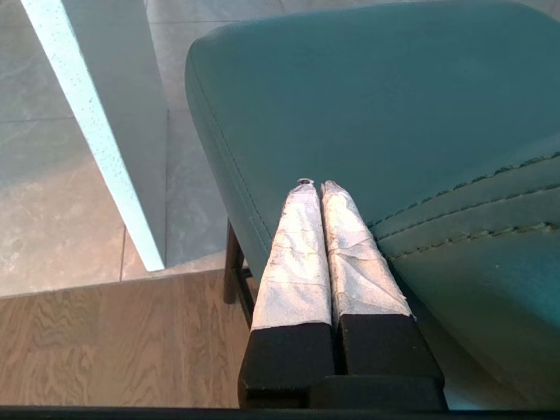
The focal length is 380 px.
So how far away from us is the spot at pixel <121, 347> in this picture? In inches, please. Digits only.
30.9
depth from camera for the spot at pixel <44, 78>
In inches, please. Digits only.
53.3
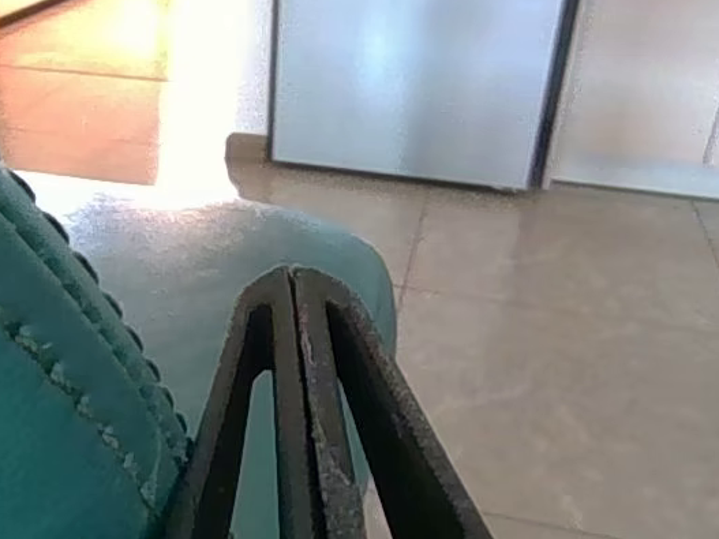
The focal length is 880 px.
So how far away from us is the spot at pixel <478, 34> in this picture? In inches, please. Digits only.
79.4
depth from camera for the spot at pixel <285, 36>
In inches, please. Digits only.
83.5
